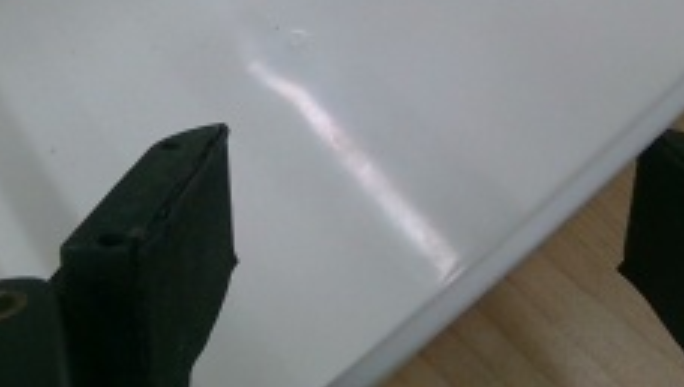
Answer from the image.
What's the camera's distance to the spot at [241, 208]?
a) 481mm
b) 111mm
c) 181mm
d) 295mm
c
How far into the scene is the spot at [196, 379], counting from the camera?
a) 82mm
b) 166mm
b
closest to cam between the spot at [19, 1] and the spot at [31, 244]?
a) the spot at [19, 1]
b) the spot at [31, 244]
b
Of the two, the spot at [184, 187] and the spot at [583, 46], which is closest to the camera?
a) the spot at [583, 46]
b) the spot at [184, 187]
b
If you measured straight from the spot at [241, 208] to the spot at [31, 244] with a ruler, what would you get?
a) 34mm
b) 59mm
b
